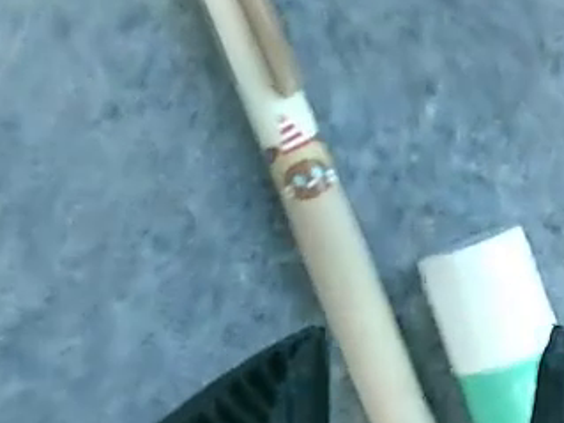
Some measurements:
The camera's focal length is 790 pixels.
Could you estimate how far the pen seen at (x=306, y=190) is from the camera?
Approximately 14.2 cm.
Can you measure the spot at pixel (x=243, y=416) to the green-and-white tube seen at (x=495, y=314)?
Roughly 5.1 cm.
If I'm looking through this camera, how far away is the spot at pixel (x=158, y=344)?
Approximately 15.0 cm.
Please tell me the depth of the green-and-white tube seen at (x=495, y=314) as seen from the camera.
It's 13.5 cm away.
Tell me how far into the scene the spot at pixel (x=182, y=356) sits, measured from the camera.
Approximately 15.0 cm.
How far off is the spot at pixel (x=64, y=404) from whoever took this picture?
I'd say 14.9 cm.
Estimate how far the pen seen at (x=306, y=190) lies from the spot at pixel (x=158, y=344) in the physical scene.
approx 3.9 cm
